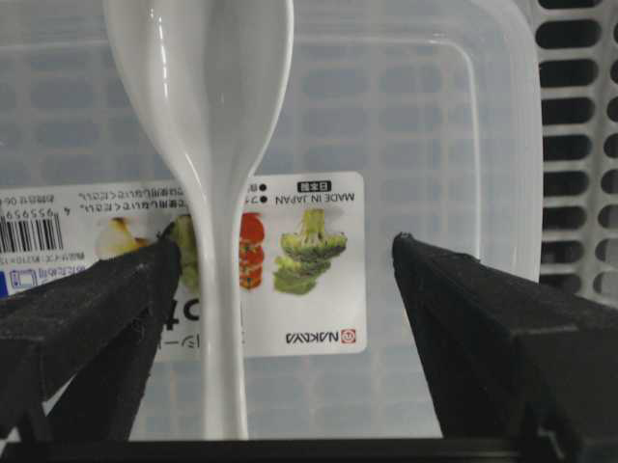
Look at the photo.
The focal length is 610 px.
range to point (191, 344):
17.3 centimeters.
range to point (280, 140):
16.3 centimeters.
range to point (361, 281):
17.0 centimeters.
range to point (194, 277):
16.7 centimeters.
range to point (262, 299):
16.9 centimeters.
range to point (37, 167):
15.9 centimeters.
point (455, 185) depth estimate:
16.8 centimeters.
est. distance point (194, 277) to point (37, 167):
5.0 centimeters.
